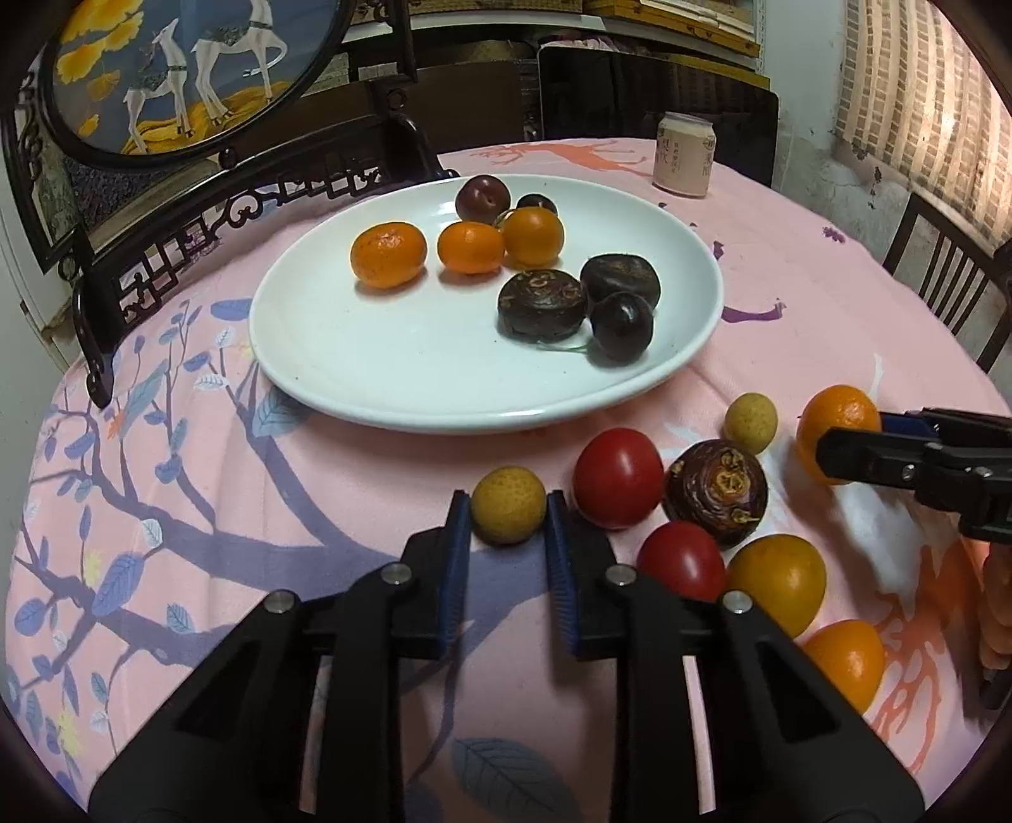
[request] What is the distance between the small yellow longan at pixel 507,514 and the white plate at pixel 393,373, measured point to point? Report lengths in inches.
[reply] They're about 3.6 inches apart.
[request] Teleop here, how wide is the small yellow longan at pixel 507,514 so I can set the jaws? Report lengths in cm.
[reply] Maybe 2.3 centimetres.
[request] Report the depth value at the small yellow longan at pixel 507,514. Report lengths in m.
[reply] 0.112 metres or so.
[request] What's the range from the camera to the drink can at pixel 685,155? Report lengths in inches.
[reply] Around 12.2 inches.
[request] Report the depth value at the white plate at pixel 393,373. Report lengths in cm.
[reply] Somewhere near 17.1 centimetres.
